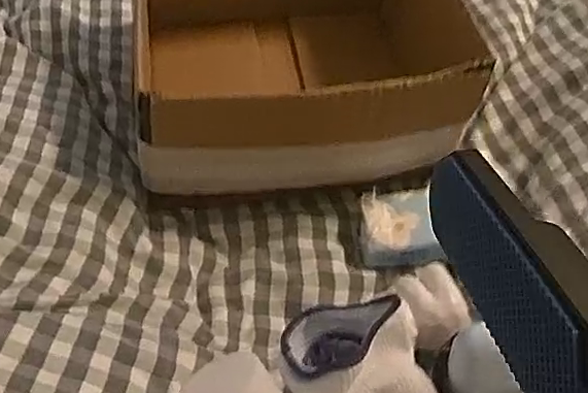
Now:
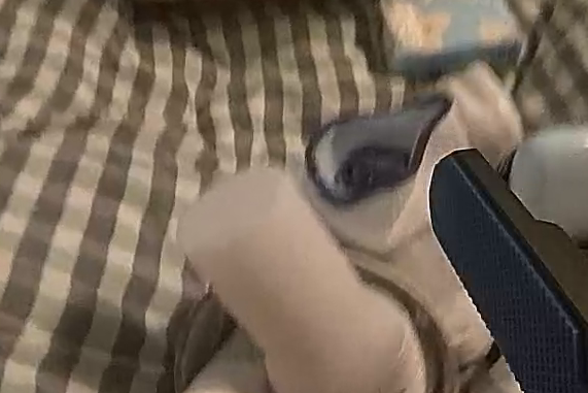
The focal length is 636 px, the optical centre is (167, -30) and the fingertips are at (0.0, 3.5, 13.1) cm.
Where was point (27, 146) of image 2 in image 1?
[59, 318]
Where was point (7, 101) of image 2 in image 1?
[42, 278]
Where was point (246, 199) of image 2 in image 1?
[232, 367]
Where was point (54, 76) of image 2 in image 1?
[81, 260]
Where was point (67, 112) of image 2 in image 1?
[91, 291]
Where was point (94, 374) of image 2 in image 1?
out of view
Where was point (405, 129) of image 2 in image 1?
[363, 320]
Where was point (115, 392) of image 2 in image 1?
out of view
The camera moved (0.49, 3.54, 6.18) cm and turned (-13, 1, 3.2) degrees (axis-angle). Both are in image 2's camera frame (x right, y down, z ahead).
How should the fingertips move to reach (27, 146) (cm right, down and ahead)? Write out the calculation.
Match in image 1: (59, 318)
Lens distortion: too large to triangulate
Depth by eye ≈ 23.1 cm
Right of the camera ≈ -5.3 cm
Down from the camera ≈ 6.7 cm
From the fingertips = (right, down, depth) - fingertips = (-5.3, 6.7, 23.1) - (0.0, 3.5, 13.1) = (-5.3, 3.2, 10.0) cm
Between the fingers? no
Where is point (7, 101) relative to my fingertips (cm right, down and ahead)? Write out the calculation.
Match in image 1: (42, 278)
Lens distortion: too large to triangulate
Depth by eye ≈ 25.5 cm
Right of the camera ≈ -6.7 cm
Down from the camera ≈ 5.4 cm
From the fingertips = (right, down, depth) - fingertips = (-6.7, 5.4, 25.5) - (0.0, 3.5, 13.1) = (-6.7, 1.9, 12.4) cm
Between the fingers? no
